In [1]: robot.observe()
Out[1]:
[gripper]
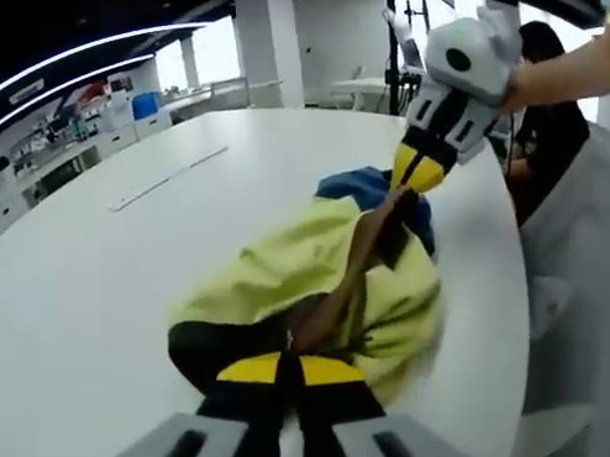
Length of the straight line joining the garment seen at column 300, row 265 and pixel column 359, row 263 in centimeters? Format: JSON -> {"answer_cm": 3.6}
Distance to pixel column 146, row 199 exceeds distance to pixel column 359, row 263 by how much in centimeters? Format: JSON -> {"answer_cm": 23.8}
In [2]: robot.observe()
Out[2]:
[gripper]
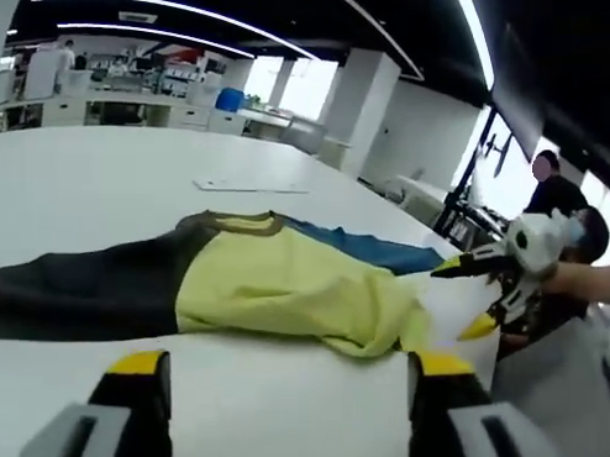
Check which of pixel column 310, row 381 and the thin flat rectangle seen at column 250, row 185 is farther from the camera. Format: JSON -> {"answer": "thin flat rectangle seen at column 250, row 185"}
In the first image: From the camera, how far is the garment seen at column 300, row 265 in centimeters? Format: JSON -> {"answer_cm": 16.0}
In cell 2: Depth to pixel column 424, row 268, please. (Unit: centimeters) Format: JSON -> {"answer_cm": 52.8}
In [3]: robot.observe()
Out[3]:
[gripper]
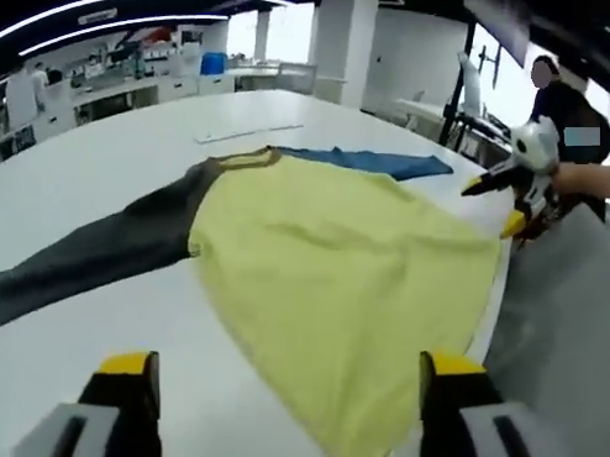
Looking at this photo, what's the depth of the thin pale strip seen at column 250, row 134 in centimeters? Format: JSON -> {"answer_cm": 57.1}
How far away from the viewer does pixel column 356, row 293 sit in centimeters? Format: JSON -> {"answer_cm": 23.3}
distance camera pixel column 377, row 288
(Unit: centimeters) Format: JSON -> {"answer_cm": 24.2}
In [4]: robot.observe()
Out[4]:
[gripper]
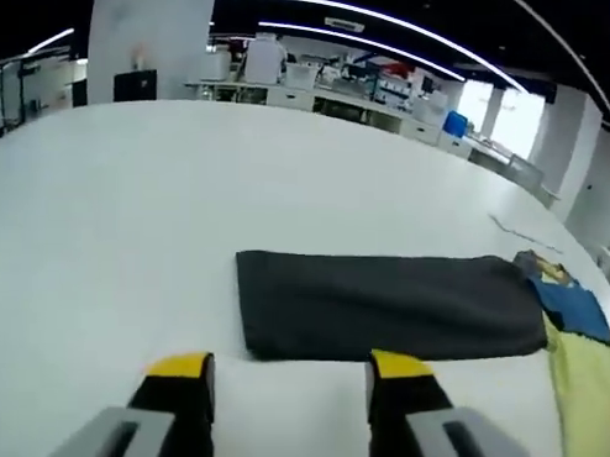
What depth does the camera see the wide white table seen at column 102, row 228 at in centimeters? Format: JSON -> {"answer_cm": 18.8}
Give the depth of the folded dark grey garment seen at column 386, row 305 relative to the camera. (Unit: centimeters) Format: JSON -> {"answer_cm": 17.8}
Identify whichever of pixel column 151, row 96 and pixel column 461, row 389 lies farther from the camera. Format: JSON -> {"answer": "pixel column 151, row 96"}
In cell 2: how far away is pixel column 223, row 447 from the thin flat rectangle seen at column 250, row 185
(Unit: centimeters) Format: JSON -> {"answer_cm": 52.0}
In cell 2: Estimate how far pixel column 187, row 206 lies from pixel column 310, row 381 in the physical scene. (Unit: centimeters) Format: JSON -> {"answer_cm": 32.8}
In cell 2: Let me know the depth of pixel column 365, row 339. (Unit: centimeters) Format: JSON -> {"answer_cm": 24.9}
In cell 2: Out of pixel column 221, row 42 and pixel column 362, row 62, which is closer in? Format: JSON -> {"answer": "pixel column 362, row 62"}
